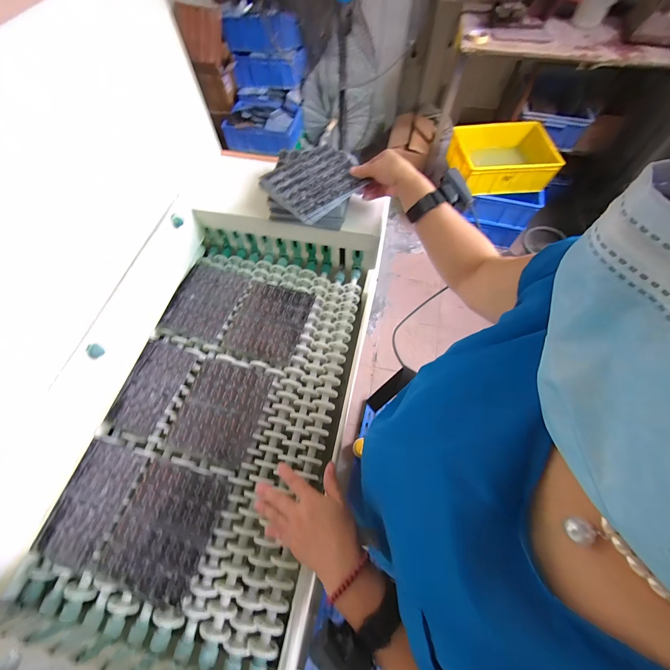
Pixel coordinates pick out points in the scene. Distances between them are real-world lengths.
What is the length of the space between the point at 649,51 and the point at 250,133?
2047 millimetres

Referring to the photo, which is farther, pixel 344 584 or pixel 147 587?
pixel 147 587

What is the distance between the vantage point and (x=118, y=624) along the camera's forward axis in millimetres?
424

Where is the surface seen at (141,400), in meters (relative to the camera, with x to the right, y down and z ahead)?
(-0.357, 0.120, 0.552)

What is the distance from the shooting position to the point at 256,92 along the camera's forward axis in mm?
2170

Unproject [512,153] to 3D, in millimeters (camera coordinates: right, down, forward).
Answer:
(986, -1009, 1668)

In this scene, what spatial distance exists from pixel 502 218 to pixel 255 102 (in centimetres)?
184.9

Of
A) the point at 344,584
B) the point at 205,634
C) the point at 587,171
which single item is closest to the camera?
the point at 344,584

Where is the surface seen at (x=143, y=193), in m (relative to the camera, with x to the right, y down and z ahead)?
(-0.432, -0.318, 0.676)

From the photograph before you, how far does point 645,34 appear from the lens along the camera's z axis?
115.4 cm

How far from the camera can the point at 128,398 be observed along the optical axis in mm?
559

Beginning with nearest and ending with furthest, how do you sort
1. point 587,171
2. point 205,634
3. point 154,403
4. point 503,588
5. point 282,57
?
1. point 503,588
2. point 205,634
3. point 154,403
4. point 587,171
5. point 282,57

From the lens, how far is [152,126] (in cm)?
62.5

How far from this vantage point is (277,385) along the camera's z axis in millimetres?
566

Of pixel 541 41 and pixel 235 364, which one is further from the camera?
pixel 541 41

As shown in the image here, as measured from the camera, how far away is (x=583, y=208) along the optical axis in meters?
1.934

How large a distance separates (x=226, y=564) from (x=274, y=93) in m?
2.730

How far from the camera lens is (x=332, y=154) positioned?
2.018 ft

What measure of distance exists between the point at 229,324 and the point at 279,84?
233.5 cm

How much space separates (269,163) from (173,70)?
230mm

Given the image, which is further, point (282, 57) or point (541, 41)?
point (282, 57)

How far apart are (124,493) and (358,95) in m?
2.273

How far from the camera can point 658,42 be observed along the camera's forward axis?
118.7 centimetres
